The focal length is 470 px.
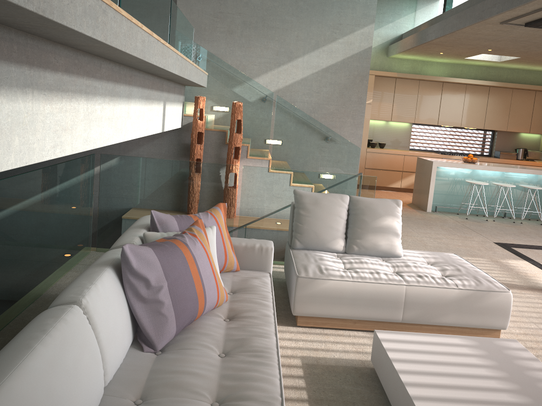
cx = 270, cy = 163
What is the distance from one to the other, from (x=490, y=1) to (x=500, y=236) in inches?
130

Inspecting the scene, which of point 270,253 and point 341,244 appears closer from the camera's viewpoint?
point 270,253

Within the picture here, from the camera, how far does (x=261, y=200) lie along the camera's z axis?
4630mm

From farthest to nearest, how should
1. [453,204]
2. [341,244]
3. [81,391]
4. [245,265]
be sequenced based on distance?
[453,204]
[341,244]
[245,265]
[81,391]

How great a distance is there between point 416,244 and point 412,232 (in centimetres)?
66

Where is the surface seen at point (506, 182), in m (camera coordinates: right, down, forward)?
(4.23, 0.34, 8.41)

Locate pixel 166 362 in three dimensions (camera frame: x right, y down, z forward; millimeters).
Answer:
(-460, 875, 2058)

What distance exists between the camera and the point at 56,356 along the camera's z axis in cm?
147

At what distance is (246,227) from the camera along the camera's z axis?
183 inches

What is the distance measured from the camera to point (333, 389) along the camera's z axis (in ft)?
8.70

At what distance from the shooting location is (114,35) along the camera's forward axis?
7.34 ft

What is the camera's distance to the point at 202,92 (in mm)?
6578

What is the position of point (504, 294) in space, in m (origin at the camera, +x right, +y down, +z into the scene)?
(1.68, 0.94, 3.36)

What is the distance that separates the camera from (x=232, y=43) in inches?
307

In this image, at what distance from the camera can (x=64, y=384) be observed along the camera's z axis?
1.46 m

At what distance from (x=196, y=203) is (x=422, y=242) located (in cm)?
315

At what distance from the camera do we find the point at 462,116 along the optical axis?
10369 mm

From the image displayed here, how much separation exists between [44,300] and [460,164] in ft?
22.8

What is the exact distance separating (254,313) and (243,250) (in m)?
0.75

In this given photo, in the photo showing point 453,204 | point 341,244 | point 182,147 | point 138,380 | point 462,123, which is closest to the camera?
point 138,380

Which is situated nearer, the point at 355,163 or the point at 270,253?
the point at 270,253

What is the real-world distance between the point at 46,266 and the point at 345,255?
7.79 ft
